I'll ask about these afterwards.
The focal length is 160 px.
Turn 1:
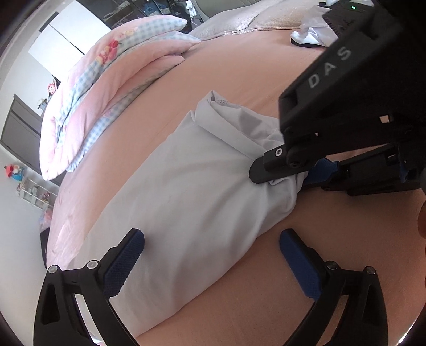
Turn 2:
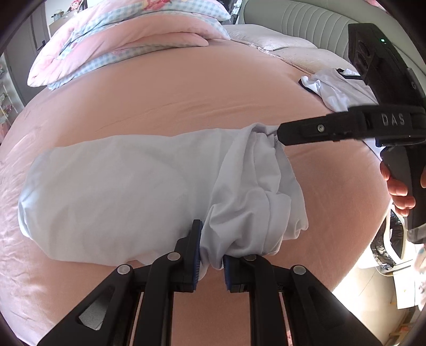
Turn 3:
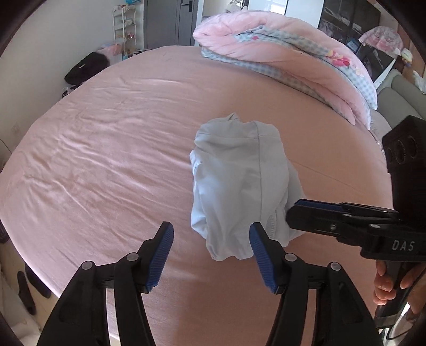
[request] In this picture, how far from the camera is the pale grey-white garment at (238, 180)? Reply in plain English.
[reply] About 17.9 cm.
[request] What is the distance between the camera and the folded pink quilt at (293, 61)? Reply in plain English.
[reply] I'd estimate 46.7 cm.
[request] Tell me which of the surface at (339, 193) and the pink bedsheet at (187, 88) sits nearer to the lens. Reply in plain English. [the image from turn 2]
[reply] That's the surface at (339, 193).
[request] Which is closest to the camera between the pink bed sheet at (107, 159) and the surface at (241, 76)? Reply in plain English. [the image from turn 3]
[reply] the pink bed sheet at (107, 159)
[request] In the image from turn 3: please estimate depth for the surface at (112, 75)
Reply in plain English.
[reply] Maybe 50.6 cm.
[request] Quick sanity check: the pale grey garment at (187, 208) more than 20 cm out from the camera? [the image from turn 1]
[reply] No
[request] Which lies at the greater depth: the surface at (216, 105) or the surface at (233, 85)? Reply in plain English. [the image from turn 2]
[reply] Probably the surface at (233, 85).
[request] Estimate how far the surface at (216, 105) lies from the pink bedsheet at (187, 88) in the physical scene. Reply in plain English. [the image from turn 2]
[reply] 9.8 cm
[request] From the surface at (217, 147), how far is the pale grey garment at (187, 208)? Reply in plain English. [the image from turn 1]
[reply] Close to 5.7 cm.
